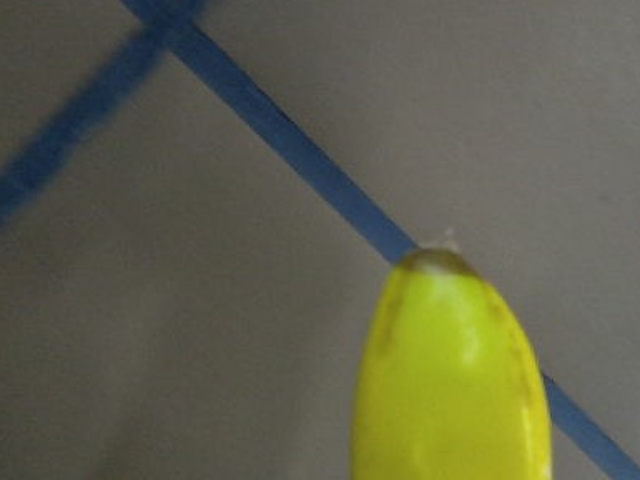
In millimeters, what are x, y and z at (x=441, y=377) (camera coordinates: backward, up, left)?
(-144, -26, -23)

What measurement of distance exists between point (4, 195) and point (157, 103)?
0.141ft

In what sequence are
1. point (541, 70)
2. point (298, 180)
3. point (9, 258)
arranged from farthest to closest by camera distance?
point (541, 70) → point (298, 180) → point (9, 258)

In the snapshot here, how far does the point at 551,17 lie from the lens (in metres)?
0.24

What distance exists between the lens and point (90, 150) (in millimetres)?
201

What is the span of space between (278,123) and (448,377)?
0.10 m

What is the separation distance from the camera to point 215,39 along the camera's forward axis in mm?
210

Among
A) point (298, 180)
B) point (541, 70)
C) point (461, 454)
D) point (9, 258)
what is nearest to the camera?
point (461, 454)

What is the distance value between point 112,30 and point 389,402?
12.0 centimetres

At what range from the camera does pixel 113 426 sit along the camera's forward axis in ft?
0.67

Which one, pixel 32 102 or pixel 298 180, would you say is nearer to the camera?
pixel 32 102

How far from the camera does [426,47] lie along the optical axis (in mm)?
230

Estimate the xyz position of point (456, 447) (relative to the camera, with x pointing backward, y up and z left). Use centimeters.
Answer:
(-14.1, -3.8, -2.5)

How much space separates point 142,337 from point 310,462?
60mm

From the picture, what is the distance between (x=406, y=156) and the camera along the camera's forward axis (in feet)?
0.75

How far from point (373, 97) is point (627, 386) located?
0.14m

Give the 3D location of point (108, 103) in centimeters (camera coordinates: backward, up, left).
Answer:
(-20.1, 3.5, 5.3)

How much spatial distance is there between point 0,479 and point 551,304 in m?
0.17

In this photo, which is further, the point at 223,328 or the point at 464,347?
the point at 223,328

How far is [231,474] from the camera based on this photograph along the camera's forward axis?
0.707ft

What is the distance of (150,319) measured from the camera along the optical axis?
207mm

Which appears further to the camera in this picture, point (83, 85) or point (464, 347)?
point (83, 85)

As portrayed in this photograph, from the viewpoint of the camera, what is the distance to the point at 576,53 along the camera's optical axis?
248mm
